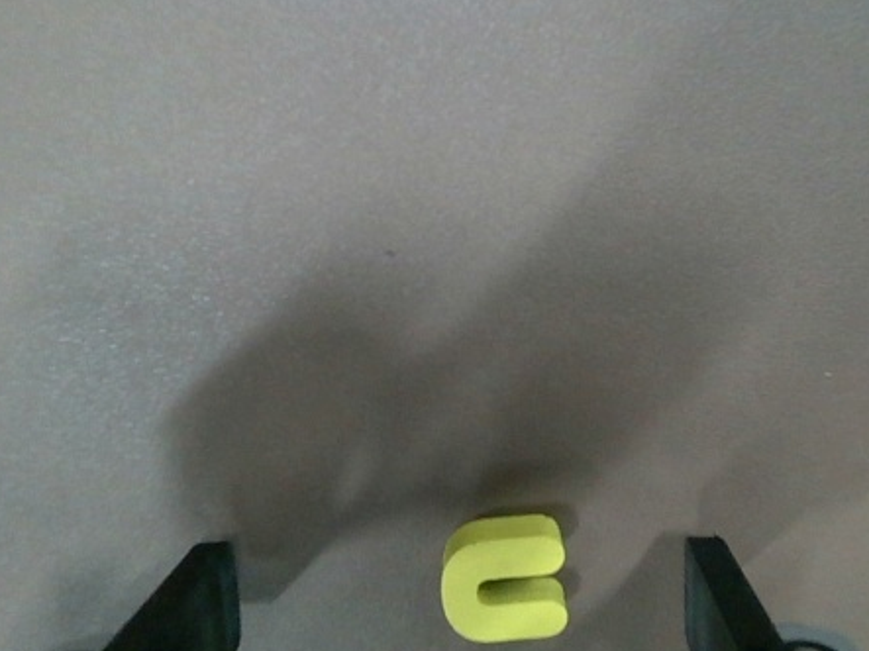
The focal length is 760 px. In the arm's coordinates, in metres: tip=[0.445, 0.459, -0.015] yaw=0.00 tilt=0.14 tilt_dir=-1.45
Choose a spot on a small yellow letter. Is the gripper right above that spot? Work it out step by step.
Small yellow letter: at (501, 599)
Going straight down, the gripper lands at: (462, 549)
Offset right in the picture ≈ 0.008 m
Offset up in the picture ≈ 0.001 m
Picture right, in the arm's axes = (cos(yaw), sin(yaw)) = (cos(0.00), sin(0.00)) = (1.000, 0.000)
Picture up, in the arm's axes = (-sin(yaw), cos(yaw)) = (0.000, 1.000)
Move = offset right · picture right + offset up · picture up = 0.008 · (1.000, 0.000) + 0.001 · (0.000, 1.000) = (0.008, 0.001) m
New position = tip + move = (0.445, 0.459) + (0.008, 0.001) = (0.453, 0.460) m
Distance to move = √(0.008² + 0.001²) = 0.008 m
Lined up (within 0.02 m)? 0.008 < 0.02, so yes
